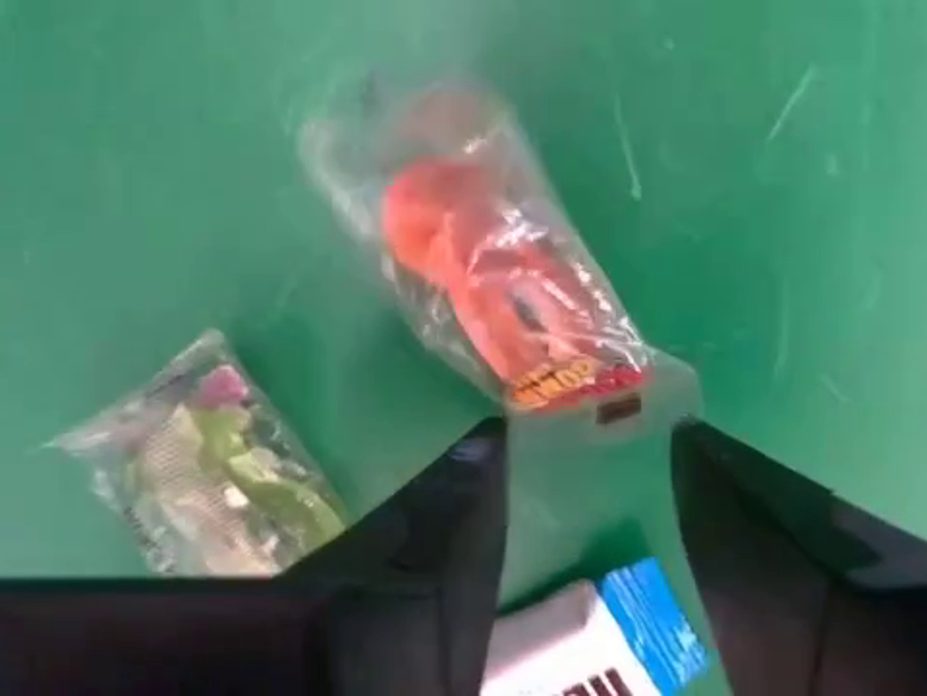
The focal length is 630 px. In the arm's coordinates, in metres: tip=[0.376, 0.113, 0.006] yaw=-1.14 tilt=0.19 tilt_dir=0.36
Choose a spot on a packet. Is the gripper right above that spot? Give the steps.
Packet: at (207, 474)
Going straight down, the gripper lands at: (602, 438)
Error right in the image ≈ -0.067 m
Error up in the image ≈ -0.001 m
Image right, in the arm's axes = (cos(yaw), sin(yaw)) = (cos(-1.14), sin(-1.14)) = (0.418, -0.909)
Image up, in the arm's axes = (-sin(yaw), cos(yaw)) = (0.909, 0.418)
Move = error right × image right + error up × image up = -0.067 × (0.418, -0.909) + (-0.001) × (0.909, 0.418) = (-0.029, 0.060) m
New position = tip + move = (0.376, 0.113) + (-0.029, 0.060) = (0.347, 0.173) m
Distance to move = √((-0.029)² + 0.060²) = 0.067 m
Lined up (within 0.02 m)? 0.067 ≥ 0.02, so no
